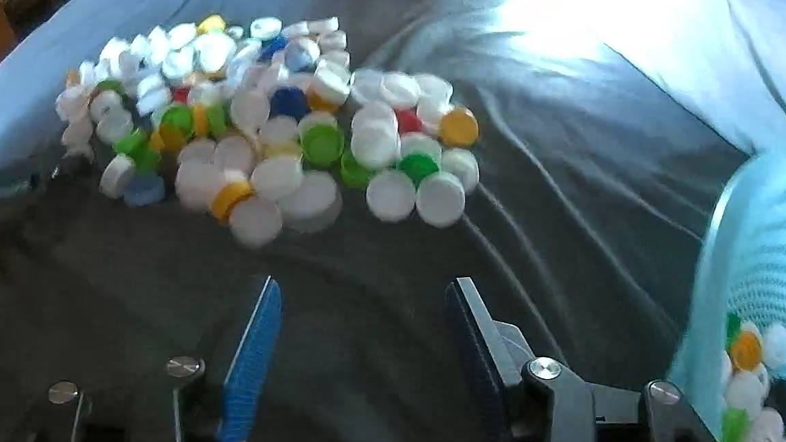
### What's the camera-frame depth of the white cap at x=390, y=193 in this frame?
26.4 cm.

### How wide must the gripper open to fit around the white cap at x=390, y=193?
3.1 cm.

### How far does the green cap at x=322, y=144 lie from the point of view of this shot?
29.3 cm.

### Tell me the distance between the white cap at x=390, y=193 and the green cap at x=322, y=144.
6.3 cm.

